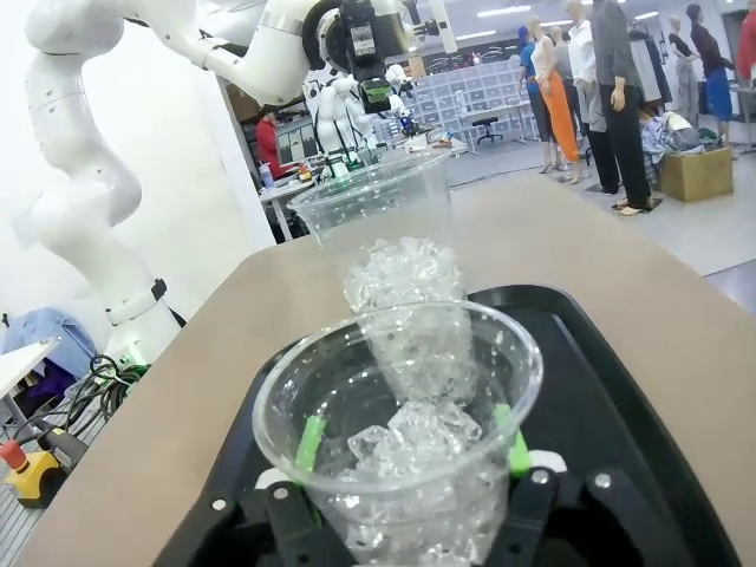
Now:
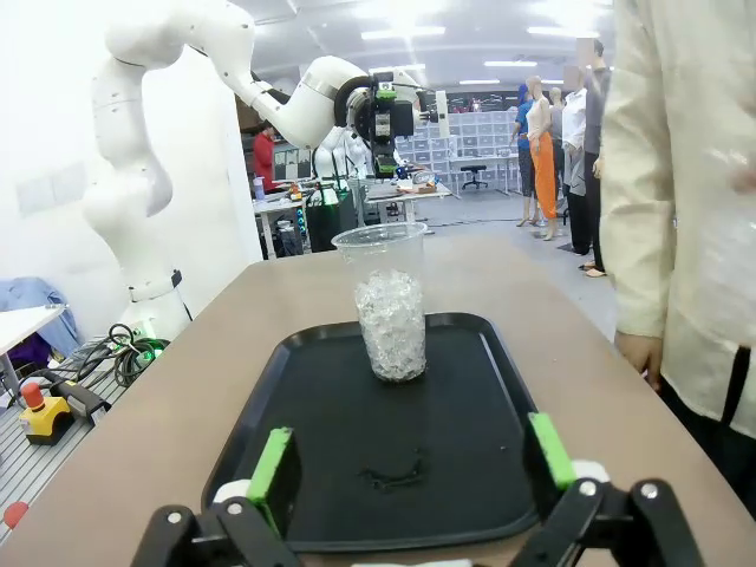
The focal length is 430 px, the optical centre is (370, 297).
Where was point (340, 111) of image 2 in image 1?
[310, 45]
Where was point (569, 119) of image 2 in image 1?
[577, 54]
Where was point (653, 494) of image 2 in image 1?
on the gripper
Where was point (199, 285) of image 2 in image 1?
[213, 287]
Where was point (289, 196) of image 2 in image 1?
[298, 177]
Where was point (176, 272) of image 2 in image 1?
[158, 282]
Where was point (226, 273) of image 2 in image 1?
hidden
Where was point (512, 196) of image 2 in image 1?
[529, 144]
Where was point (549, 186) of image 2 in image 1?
[567, 127]
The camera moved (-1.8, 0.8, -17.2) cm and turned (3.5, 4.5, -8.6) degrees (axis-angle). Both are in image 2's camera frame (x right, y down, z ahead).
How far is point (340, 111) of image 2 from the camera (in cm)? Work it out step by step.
Match in image 1: (310, 45)
Lens distortion: too large to triangulate
Depth ≈ 68.4 cm
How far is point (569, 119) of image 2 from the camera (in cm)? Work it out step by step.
Match in image 1: (577, 54)
Lens distortion: too large to triangulate
Depth ≈ 317.5 cm
